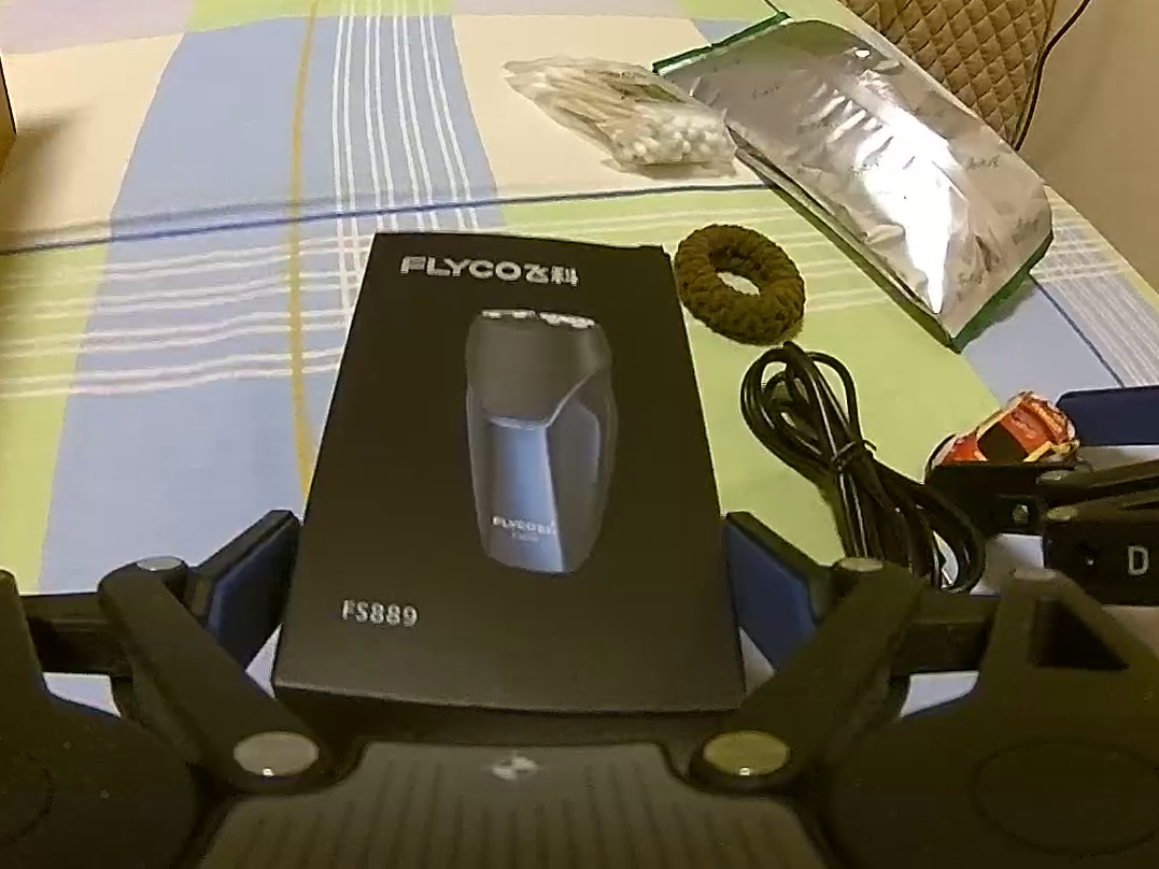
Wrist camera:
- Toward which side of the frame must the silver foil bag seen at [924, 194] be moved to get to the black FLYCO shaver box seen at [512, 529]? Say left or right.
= left
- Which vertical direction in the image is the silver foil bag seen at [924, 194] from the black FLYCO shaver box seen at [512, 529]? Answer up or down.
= up
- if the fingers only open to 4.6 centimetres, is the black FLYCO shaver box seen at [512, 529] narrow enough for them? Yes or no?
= No.
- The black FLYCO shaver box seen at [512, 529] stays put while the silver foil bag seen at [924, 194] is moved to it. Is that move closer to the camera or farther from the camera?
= closer
